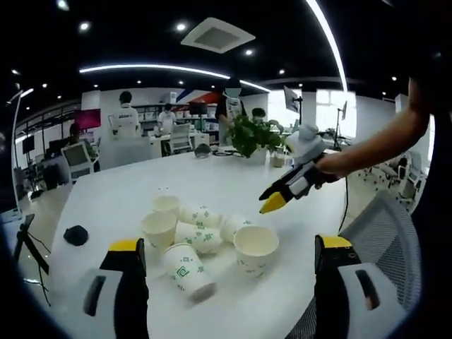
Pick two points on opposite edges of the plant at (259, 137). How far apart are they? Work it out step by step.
True size ≈ 30.7 cm
Endpoints: (231, 137), (281, 137)
Apparent size = 281 − 231 = 50 px
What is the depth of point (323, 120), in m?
4.567
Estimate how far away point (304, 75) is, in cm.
404.0
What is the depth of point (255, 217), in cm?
40.8
